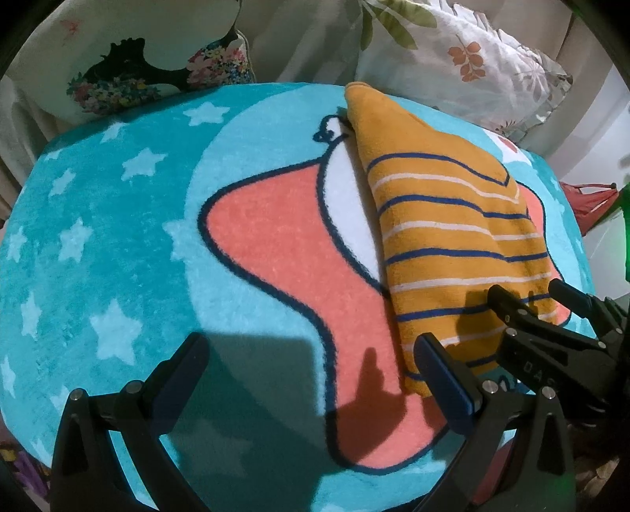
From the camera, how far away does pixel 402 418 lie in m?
0.146

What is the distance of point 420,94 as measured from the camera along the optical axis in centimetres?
30.0

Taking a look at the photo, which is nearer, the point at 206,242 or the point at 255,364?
the point at 255,364

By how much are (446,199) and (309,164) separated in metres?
0.130

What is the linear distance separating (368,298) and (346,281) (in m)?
0.021

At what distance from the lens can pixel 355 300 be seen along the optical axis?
0.177 m

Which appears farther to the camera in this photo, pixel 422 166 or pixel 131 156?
pixel 131 156

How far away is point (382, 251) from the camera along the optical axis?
19.4 cm

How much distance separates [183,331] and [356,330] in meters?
0.126

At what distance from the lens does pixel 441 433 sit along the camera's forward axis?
14.2 centimetres

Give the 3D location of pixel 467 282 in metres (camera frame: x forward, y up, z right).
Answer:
(0.147, -0.014, 0.111)

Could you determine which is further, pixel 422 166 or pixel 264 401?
pixel 422 166

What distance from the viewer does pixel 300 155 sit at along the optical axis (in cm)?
22.4

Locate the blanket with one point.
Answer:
[79,244]

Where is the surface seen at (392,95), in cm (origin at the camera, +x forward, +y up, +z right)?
(31.6, 28.2, 13.5)

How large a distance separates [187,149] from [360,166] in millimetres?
182

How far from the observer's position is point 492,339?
140 millimetres

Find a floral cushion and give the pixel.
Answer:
(134, 79)

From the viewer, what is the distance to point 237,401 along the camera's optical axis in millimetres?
140
